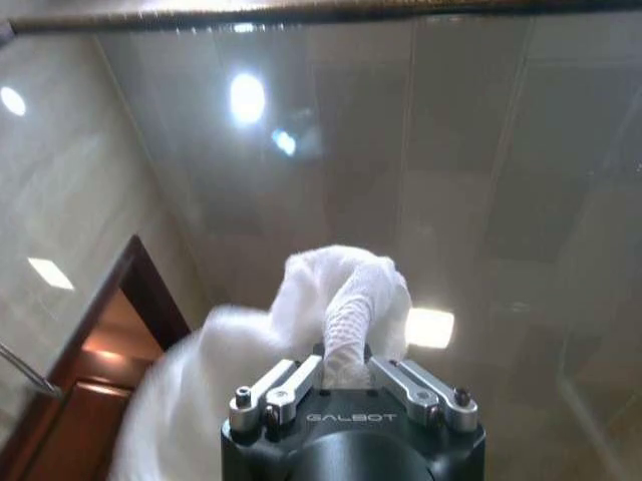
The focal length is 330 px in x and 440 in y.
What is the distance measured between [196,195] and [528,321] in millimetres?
1347

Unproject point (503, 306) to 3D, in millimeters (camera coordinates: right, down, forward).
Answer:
(697, 192, 1249)

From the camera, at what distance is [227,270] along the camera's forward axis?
1413 mm

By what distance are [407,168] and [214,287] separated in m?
0.961

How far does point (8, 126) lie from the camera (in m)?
0.732

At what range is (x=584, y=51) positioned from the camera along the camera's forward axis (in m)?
0.782

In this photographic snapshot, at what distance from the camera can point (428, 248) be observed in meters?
1.164

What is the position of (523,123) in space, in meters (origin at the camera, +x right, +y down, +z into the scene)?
(0.553, -0.243, 0.892)

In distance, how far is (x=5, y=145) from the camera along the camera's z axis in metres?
0.723

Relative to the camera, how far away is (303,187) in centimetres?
112.6

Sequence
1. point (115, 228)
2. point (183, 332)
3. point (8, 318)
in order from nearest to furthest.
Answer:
point (8, 318), point (115, 228), point (183, 332)

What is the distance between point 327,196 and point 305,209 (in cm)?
9.6

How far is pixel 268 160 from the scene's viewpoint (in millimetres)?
1094

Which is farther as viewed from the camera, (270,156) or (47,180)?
(270,156)

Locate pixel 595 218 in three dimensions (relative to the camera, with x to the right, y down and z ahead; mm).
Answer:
(846, -49, 999)

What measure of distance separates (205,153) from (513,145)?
98.1cm

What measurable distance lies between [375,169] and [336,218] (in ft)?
0.683

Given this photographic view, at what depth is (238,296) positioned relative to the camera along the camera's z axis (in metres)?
1.484

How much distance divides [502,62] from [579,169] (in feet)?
1.168

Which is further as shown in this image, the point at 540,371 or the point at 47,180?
the point at 540,371

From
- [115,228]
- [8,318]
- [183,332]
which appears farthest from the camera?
[183,332]

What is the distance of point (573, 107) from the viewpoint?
0.850m
